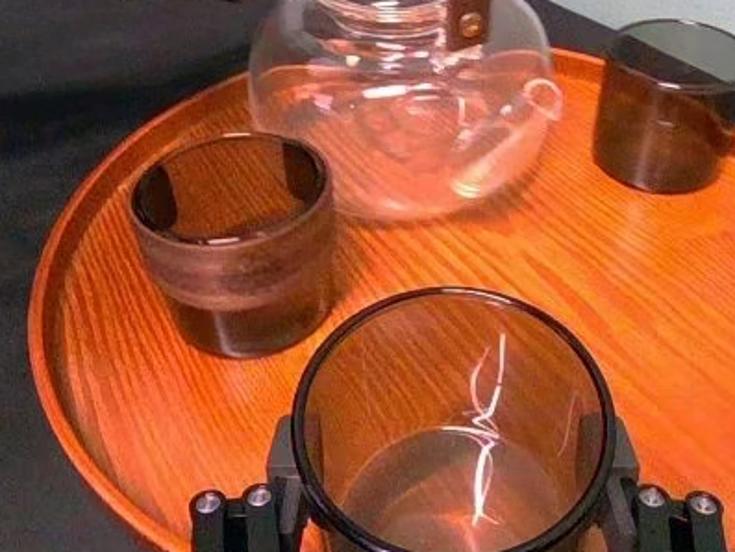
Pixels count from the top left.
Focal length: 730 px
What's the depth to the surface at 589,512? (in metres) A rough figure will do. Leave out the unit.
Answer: 0.16
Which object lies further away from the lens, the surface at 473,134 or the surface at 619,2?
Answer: surface at 619,2
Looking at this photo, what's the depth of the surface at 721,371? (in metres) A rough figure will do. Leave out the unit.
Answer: 0.26
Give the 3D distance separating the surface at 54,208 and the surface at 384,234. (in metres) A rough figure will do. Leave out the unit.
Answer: 0.16
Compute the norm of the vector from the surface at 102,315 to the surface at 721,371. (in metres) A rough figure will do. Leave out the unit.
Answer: 0.24
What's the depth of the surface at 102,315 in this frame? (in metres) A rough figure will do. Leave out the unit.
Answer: 0.30
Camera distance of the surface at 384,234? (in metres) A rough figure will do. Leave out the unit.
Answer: 0.33
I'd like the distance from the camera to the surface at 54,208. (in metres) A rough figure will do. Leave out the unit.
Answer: 0.37
